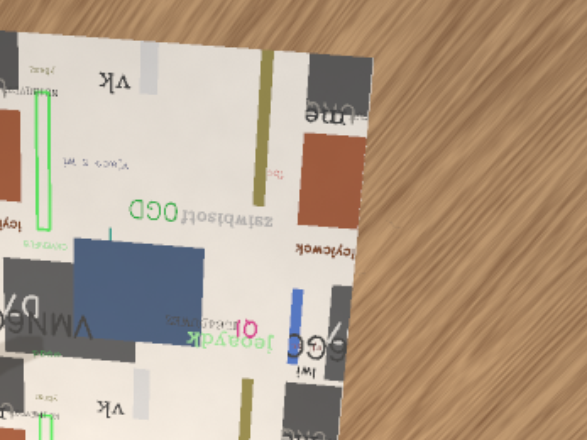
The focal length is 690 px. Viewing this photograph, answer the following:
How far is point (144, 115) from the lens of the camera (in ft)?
1.220

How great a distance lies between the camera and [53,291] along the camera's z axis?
39.0 centimetres

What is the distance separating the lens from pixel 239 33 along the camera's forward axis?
14.29 inches

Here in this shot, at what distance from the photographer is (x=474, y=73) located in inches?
14.12

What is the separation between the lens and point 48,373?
1.303 feet

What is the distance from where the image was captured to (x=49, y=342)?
1.294 ft

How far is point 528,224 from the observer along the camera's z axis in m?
0.368

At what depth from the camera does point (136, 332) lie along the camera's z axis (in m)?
0.390

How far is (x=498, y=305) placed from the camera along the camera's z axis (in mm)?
376
